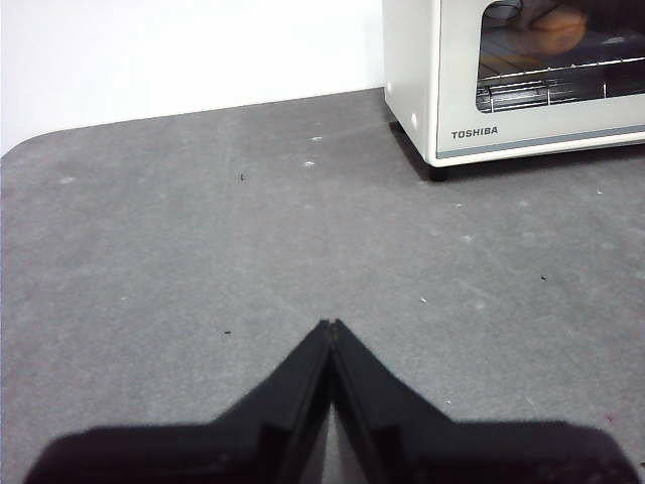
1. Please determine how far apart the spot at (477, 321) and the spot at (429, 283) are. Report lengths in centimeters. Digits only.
4.5
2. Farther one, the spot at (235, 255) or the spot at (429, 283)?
spot at (235, 255)
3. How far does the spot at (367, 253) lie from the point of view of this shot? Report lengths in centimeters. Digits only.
36.1
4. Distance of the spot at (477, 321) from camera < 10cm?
No
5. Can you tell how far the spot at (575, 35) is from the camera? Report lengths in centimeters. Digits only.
37.5
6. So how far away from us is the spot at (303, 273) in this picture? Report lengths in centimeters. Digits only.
34.8
